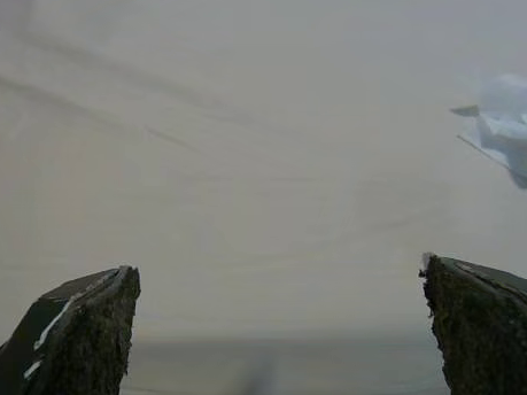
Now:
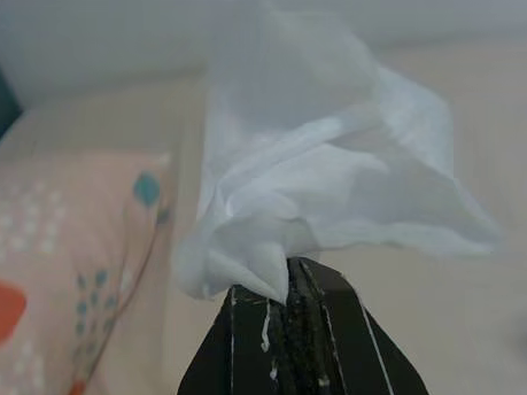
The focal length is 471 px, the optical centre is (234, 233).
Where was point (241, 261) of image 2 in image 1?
moved
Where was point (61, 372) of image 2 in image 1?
out of view
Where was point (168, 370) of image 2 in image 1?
[53, 16]
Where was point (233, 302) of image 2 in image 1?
on the gripper
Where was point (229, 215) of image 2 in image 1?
moved
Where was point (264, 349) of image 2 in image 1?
on the gripper
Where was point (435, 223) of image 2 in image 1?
moved
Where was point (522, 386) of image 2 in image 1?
[513, 10]
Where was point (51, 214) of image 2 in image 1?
out of view
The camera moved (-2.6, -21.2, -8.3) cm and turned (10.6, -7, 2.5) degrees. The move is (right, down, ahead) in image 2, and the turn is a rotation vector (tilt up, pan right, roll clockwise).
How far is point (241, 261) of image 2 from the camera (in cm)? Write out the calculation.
In image 1: it moved, so can't triangulate
Depth by eye ≈ 9.2 cm
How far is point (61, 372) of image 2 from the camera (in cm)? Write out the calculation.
In image 1: out of view, so can't triangulate
Depth by eye ≈ 38.1 cm
